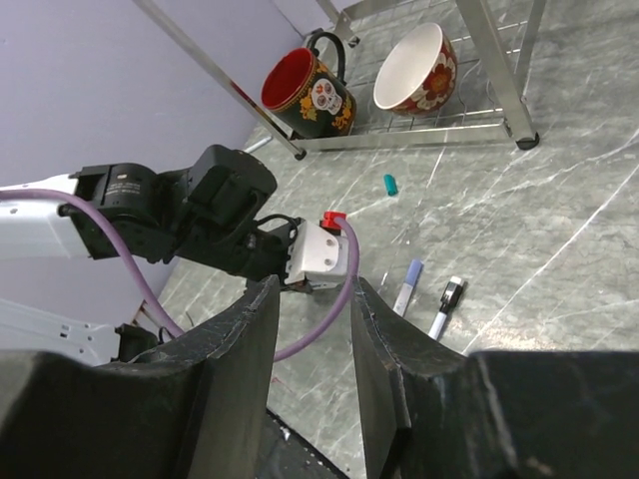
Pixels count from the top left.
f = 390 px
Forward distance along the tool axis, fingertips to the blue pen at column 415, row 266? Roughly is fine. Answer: ~18 cm
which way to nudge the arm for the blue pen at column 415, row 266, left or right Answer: Right
